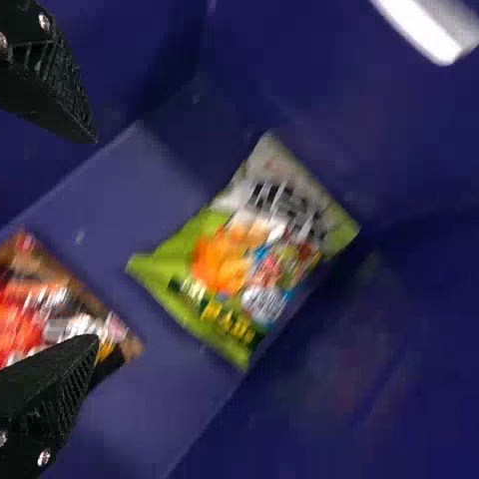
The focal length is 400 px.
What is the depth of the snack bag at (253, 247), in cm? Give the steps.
True size ≈ 21.8 cm
Edge pixels: (179, 322), (318, 183)
Size in the image = √((318 - 179)² + (322 - 183)²) = 197 px
Depth = focal length · true size / size in the image = 400 · 21.8 / 197 = 44.3 cm
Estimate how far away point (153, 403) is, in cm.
40.8
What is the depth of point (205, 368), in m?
0.429
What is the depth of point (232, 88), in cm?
44.7
